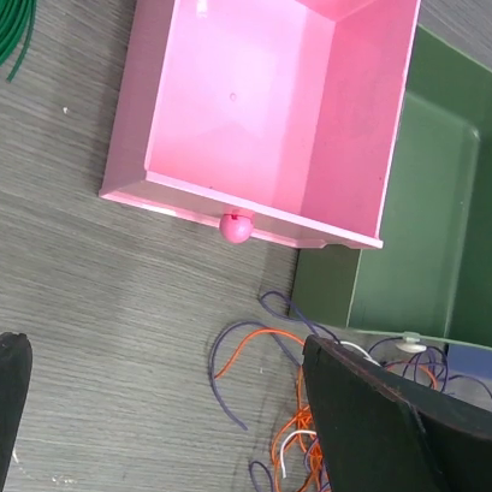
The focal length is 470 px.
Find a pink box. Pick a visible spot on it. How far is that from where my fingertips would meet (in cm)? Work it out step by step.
Where the fingertips would meet: pixel (166, 349), depth ≈ 14.9 cm
Pink box: pixel (256, 119), depth ≈ 31.4 cm
Forward = object depth - fingertip depth = 31.4 - 14.9 = 16.5 cm
Right of the fingertips ≈ 5.7 cm
Down from the fingertips ≈ -13.3 cm
Straight-line distance = sqrt(forward^2 + right^2 + down^2) = sqrt(16.5^2 + 5.7^2 + (-13.3)^2) = 21.9 cm
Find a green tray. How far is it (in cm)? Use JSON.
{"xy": [446, 279], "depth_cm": 41.1}
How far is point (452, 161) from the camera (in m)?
0.40
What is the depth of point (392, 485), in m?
0.09
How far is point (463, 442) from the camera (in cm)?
7.0
